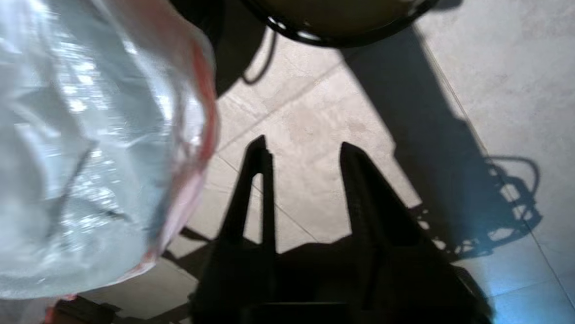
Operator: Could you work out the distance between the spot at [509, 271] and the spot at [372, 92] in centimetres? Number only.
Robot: 47.8
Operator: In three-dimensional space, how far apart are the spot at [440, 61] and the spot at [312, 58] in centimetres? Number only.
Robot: 14.6
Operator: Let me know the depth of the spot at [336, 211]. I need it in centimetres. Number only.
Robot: 53.2
